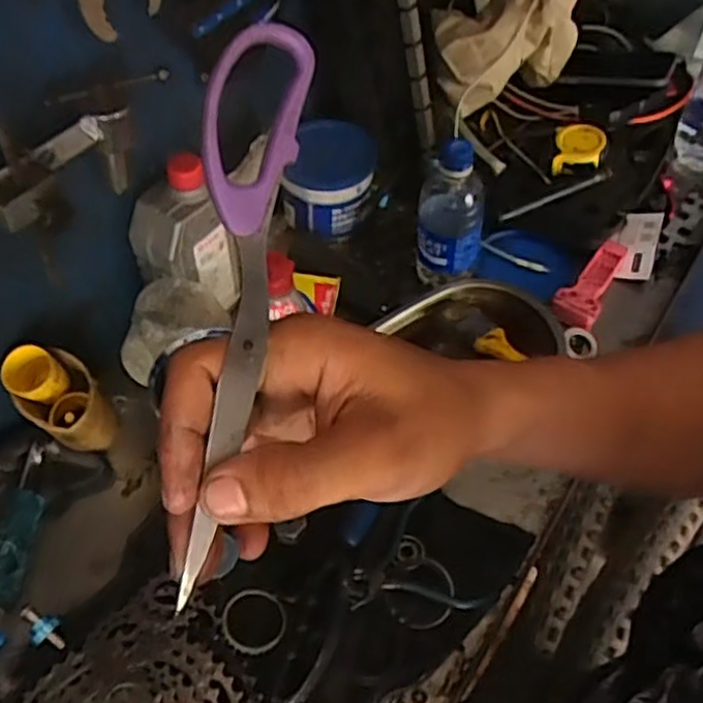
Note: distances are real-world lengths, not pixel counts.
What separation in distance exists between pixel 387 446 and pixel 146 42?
0.430 m

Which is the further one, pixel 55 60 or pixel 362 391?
pixel 55 60

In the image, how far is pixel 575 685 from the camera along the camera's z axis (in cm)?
73.6

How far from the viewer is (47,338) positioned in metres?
0.601

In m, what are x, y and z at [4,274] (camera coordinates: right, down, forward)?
(-0.264, -0.059, 0.550)

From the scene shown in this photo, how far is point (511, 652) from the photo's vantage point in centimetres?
74.5

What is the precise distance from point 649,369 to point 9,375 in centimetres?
47.1

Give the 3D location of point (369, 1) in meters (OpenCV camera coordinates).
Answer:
(0.018, -0.351, 0.725)

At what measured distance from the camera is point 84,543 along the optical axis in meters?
0.595

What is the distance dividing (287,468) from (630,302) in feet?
1.980

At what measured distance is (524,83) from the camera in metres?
0.874

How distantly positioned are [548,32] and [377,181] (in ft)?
0.803

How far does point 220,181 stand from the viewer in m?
0.237

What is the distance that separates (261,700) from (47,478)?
26.2 centimetres

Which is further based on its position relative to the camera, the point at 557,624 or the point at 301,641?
the point at 557,624

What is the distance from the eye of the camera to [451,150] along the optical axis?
64.5cm

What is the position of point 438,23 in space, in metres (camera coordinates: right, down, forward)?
(0.100, -0.375, 0.824)

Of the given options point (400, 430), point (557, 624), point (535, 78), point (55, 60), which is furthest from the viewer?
point (535, 78)

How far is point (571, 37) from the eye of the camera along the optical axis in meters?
0.806

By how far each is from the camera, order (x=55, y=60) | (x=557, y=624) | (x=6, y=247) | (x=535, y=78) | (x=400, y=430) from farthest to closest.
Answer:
1. (x=535, y=78)
2. (x=557, y=624)
3. (x=6, y=247)
4. (x=55, y=60)
5. (x=400, y=430)

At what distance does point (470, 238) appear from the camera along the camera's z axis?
0.698 meters

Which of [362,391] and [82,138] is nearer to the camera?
[362,391]

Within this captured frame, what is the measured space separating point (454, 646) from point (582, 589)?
0.266m
